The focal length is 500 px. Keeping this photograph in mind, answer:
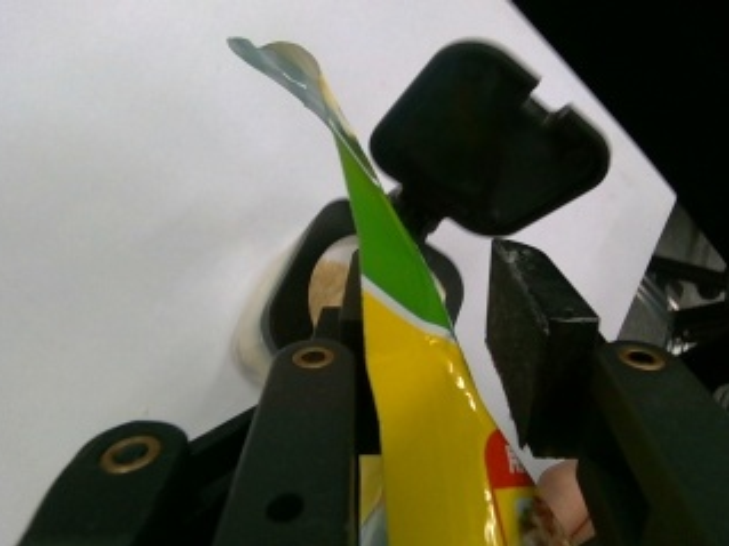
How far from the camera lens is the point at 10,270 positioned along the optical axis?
224mm

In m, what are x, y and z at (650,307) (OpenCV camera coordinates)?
(0.803, 0.096, 1.340)

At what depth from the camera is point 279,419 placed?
0.064 m

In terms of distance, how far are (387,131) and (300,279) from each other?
0.212ft

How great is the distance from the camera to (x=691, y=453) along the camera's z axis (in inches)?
2.18

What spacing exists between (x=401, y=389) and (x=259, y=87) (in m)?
0.260

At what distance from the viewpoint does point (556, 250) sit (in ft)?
1.189

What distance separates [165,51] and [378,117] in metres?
0.129

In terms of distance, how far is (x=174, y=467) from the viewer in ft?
0.197

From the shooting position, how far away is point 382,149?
0.193 meters

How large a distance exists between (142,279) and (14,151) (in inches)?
3.16

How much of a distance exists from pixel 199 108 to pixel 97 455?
0.824 feet

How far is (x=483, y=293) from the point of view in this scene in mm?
327

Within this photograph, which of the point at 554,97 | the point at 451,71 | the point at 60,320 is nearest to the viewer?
the point at 451,71

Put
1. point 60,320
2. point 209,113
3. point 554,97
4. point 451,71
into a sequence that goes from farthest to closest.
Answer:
point 554,97 → point 209,113 → point 60,320 → point 451,71

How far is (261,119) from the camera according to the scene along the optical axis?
0.292 metres

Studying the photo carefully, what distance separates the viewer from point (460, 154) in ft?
0.596

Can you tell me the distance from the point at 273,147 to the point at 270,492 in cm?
25.9

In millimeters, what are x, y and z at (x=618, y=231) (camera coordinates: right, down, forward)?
(209, -34, 395)

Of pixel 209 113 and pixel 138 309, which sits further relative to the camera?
pixel 209 113

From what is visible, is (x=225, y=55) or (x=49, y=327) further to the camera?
(x=225, y=55)

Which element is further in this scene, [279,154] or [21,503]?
[279,154]

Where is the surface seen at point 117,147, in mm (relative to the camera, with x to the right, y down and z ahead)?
(-123, -63, 255)
